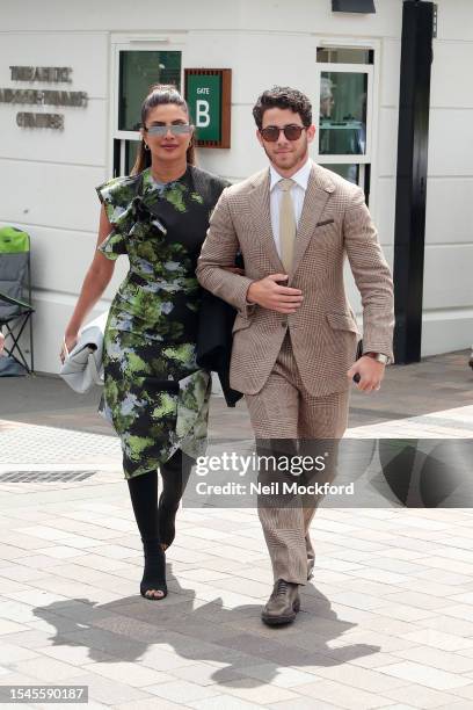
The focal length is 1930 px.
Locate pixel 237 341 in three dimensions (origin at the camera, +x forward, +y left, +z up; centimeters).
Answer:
(733, 0, 5)

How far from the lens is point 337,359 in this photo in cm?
729

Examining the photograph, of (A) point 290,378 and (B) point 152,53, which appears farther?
(B) point 152,53

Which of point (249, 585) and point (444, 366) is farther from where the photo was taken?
point (444, 366)

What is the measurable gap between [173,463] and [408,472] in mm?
3102

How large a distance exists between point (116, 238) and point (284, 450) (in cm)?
112

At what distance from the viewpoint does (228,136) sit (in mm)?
13676

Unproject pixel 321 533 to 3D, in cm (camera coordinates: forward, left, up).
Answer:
(886, -39, -82)

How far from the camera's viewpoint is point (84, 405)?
1341 cm

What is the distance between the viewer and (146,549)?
7.58m

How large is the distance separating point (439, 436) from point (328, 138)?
363 centimetres

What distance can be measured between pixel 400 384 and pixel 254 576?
6.34 meters

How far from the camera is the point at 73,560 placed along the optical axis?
820cm

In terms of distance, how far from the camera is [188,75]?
13.8m

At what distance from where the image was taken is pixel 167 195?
7.56 meters

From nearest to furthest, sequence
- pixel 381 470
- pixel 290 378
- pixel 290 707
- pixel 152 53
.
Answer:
1. pixel 290 707
2. pixel 290 378
3. pixel 381 470
4. pixel 152 53

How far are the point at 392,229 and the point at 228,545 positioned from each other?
688cm

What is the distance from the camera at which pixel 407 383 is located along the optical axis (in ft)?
46.4

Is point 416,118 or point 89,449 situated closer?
point 89,449

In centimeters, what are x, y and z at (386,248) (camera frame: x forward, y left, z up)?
(1505, -117, 83)

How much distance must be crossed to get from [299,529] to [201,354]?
0.78 m

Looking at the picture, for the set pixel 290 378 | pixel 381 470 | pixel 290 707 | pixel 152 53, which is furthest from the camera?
pixel 152 53

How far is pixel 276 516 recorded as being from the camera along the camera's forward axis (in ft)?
23.4
